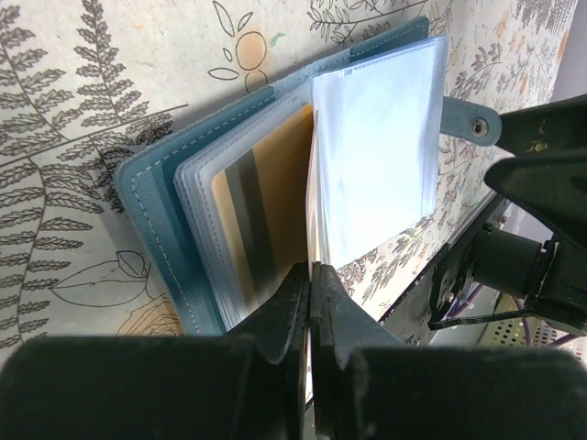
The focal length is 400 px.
The point at (473, 204) vs the point at (359, 292): how much deeper into the scene is the first? (in inches) Return JSON. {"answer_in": 5.9}
Depth estimate for the point at (36, 151), please. (in inches) Return JSON. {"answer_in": 3.5}
Is the point at (249, 187) at a shallower depth than the point at (78, 379)? Return JSON. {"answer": false}
What is the depth value of the point at (109, 104)? (in inches) Return JSON. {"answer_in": 3.8}
Please tell me the depth of the point at (450, 142) as seen from the camera. (in inches) Return JSON. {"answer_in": 11.2}
In three-dimensional space, how far apart are the point at (473, 204) and the point at (249, 187)? (in inches) Return JSON. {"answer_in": 13.3}
